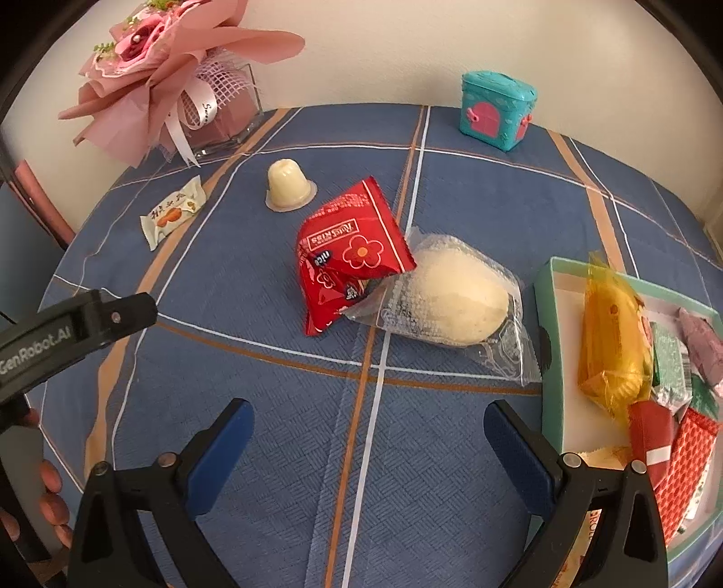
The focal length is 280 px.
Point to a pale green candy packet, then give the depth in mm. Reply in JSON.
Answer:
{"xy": [173, 211], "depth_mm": 225}

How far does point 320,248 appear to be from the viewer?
14.0 cm

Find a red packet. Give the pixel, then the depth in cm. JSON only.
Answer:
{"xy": [350, 256], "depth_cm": 13.4}

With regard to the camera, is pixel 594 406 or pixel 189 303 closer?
pixel 594 406

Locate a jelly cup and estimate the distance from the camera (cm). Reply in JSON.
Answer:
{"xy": [288, 184], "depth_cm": 20.9}

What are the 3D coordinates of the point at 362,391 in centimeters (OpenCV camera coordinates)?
(-0.2, 4.1, 15.2)

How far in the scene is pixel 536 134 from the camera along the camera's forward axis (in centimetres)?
27.8

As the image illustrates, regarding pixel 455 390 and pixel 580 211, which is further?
pixel 580 211

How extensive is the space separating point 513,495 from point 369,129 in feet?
1.224

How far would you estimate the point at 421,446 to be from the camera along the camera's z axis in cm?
13.6

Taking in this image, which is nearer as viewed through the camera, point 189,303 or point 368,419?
point 368,419

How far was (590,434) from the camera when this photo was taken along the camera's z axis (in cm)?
11.9

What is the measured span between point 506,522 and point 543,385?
83 mm

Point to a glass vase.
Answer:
(239, 119)

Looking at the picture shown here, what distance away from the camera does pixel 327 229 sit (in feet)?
0.463

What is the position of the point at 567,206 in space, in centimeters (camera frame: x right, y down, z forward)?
(19.9, -11.1, 20.4)

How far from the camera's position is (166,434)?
143 millimetres

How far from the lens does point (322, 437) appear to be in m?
0.142

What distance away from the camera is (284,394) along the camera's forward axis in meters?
0.154

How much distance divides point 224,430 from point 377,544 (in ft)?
0.342

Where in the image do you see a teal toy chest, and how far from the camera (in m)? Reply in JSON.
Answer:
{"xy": [496, 110], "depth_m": 0.214}

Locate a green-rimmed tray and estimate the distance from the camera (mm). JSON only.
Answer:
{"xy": [550, 344], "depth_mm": 136}

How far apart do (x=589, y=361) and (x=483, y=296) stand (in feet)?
0.285
